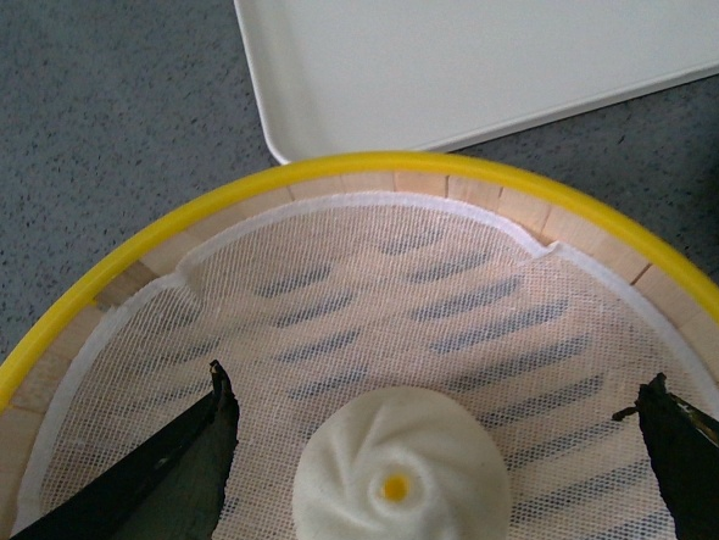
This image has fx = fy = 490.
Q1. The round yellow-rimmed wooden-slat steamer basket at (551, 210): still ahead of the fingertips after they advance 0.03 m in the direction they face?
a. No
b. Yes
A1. b

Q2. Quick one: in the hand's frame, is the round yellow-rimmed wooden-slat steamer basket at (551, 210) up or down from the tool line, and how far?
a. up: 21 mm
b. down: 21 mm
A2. a

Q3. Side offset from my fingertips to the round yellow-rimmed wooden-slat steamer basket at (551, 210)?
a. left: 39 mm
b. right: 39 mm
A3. b

